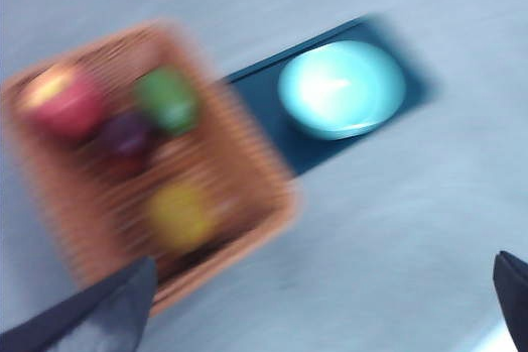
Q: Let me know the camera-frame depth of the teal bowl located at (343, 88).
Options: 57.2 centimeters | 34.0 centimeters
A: 57.2 centimeters
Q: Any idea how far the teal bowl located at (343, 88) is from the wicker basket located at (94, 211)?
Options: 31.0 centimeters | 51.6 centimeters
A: 31.0 centimeters
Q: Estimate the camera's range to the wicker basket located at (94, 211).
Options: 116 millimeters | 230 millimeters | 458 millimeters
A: 458 millimeters
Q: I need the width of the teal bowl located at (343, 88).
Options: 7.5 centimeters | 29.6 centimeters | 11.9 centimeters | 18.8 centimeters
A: 11.9 centimeters
